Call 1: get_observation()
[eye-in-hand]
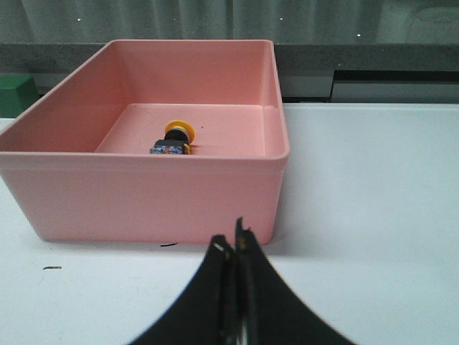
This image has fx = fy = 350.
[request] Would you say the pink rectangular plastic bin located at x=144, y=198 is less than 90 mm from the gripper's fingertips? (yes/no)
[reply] No
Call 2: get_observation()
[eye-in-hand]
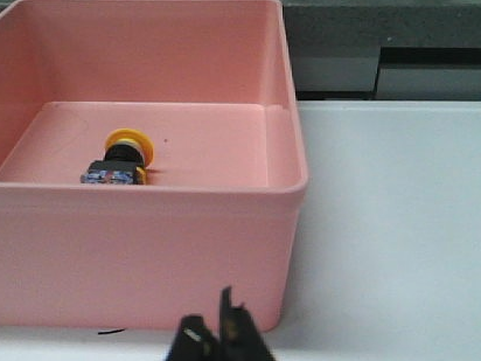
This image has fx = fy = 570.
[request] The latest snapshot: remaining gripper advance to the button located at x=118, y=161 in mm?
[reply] 299
